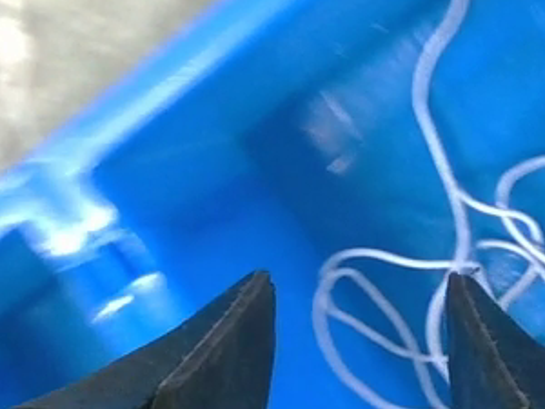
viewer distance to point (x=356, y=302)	29cm
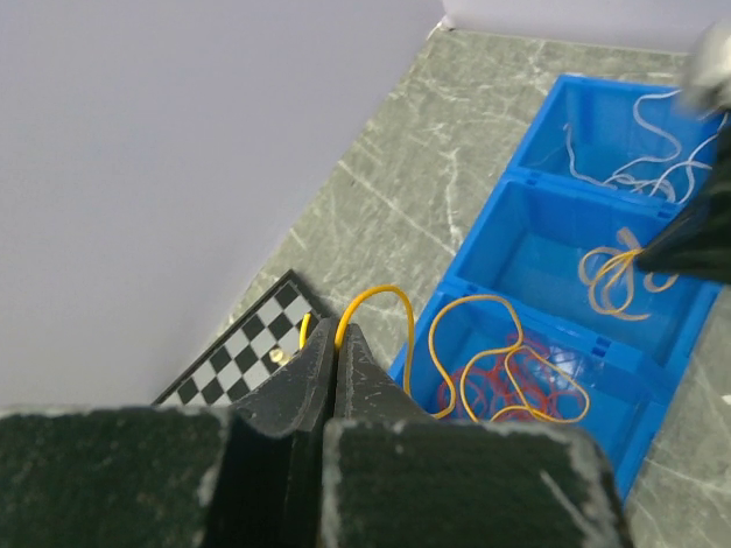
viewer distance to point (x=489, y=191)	66cm
